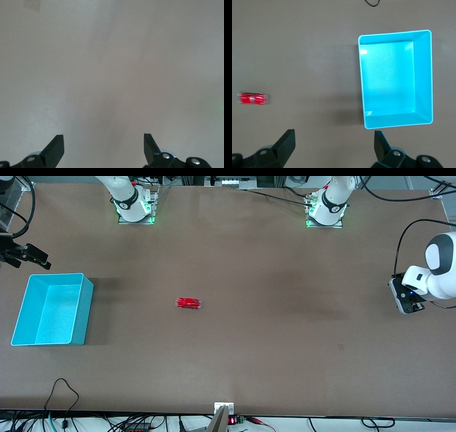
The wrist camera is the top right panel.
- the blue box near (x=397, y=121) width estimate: 25.1 centimetres
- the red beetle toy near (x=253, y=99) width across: 4.3 centimetres
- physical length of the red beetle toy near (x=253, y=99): 13.4 centimetres
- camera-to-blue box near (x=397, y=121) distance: 50.3 centimetres
